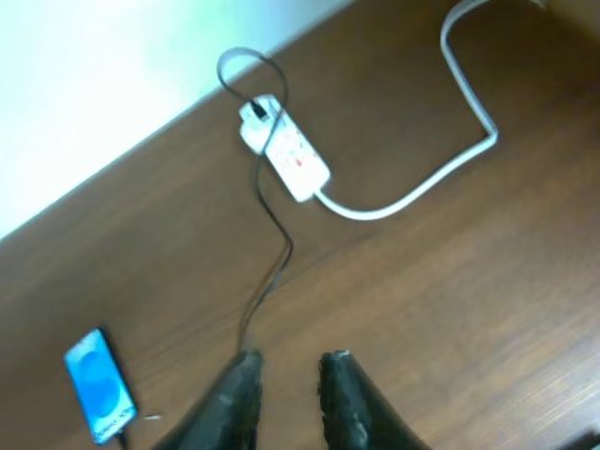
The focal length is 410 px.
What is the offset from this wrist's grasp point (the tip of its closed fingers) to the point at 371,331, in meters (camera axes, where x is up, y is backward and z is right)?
(-0.102, -0.424, 0.093)

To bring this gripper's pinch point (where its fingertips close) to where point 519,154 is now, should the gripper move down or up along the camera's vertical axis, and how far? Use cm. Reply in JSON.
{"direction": "up", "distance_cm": 13.1}

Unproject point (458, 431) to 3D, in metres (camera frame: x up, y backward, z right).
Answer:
(-0.230, -0.451, 0.176)

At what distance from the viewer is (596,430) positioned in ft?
1.370

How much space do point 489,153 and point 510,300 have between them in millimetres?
207

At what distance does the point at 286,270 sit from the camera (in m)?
0.585

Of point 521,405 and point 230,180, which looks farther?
point 230,180

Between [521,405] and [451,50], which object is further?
[451,50]

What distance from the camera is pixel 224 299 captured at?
0.596 metres

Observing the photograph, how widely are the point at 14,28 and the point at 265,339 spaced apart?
1.769 ft

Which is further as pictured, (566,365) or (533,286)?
(533,286)

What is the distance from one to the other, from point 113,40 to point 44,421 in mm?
588

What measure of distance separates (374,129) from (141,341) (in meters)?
0.484

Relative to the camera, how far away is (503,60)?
0.617 metres

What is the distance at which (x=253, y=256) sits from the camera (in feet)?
2.005

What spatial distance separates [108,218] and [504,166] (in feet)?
2.142

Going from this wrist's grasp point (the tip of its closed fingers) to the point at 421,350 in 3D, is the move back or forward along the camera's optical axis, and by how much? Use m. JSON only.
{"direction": "forward", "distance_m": 0.399}

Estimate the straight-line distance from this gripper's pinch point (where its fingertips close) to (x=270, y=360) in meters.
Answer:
0.472

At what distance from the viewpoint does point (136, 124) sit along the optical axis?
2.427 ft

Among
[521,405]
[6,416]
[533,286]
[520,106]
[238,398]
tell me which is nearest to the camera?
[238,398]

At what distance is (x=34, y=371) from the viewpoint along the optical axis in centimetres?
64.4

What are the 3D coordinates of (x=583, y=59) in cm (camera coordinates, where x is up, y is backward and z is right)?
(23.7, -58.0, 40.5)

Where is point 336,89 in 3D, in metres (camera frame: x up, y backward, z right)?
(0.230, -0.688, 0.062)

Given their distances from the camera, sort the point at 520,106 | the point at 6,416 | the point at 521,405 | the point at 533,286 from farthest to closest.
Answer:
the point at 6,416 → the point at 520,106 → the point at 533,286 → the point at 521,405

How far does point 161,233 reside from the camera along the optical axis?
67.9 cm

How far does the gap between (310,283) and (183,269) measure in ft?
0.694

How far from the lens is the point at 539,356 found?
0.457 meters
